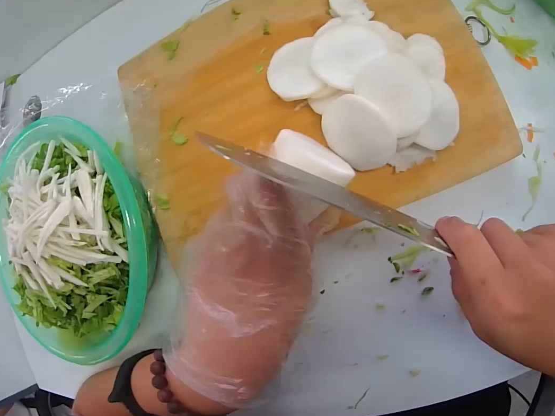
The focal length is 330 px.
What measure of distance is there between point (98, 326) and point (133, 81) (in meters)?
0.241

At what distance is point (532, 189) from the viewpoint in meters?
0.217

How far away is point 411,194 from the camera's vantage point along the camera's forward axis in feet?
0.740

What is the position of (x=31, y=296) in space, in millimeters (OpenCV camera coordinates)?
(-239, 92, 245)

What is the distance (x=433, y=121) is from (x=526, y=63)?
0.134m

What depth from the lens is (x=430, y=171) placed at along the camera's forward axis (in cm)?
22.3

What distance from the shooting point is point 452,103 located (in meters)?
0.208

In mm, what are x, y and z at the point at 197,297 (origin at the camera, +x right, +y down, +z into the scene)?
(-45, 52, 178)

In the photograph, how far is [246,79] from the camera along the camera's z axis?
0.250 meters

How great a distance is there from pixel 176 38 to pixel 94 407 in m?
0.353

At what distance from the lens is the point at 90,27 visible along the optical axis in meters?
0.309

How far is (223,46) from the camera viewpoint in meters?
0.253

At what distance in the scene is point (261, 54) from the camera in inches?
9.64

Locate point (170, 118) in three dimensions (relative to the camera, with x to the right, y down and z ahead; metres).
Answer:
(-0.094, -0.079, 0.268)

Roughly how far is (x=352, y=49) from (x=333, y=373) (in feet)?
0.859

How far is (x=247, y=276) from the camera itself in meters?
0.176

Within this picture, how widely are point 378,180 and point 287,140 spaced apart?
0.075m
